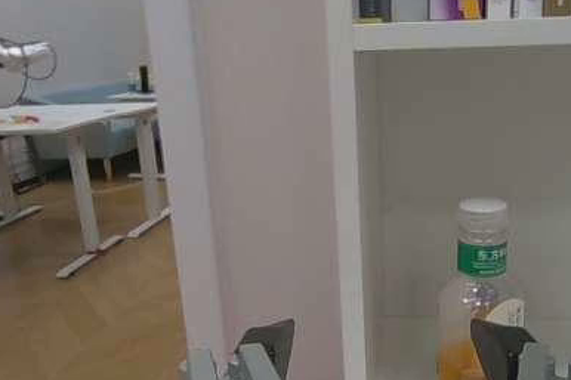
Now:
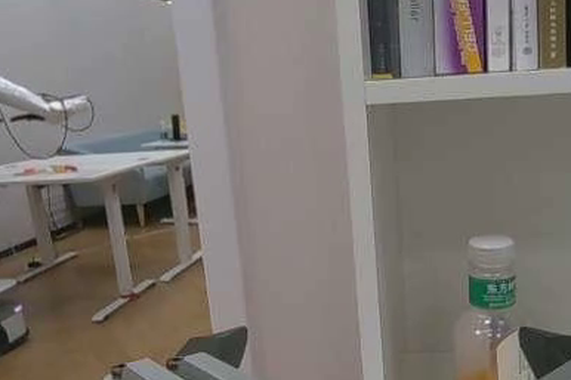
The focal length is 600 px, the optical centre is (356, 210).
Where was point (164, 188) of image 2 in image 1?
[132, 142]
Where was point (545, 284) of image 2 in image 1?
[530, 249]
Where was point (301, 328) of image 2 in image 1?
[274, 291]
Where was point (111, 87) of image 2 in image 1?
[75, 35]
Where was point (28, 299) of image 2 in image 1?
out of view
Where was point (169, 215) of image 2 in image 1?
[137, 169]
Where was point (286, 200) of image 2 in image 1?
[261, 156]
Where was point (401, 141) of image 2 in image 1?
[386, 95]
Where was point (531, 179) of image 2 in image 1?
[521, 139]
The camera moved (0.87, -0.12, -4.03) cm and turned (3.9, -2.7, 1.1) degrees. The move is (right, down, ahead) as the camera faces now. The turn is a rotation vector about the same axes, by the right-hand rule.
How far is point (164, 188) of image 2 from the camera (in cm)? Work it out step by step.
Match in image 1: (132, 142)
Lens distortion: small
Corrected for the turn = (132, 142) rotated by (-3.9, 2.7, -1.1) degrees = (164, 188)
Parallax in x = 164 − 164 = 0 px, too small to triangulate
Estimated depth ≈ 459.1 cm
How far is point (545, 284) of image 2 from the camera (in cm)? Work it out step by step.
Match in image 1: (530, 249)
Lens distortion: small
Corrected for the turn = (530, 249) rotated by (-3.9, 2.7, -1.1) degrees = (564, 287)
Parallax in x = 564 − 545 = 19 px
Pixels from centre = 564 − 356 = 208 px
Depth = (focal length × move right − pixels from centre × move ahead) / parallax = (600 × 0.87 − 208 × (-4.03)) / 19 = (522 − (-838.24)) / 19 = 1360.24 / 19 = 71.6 cm
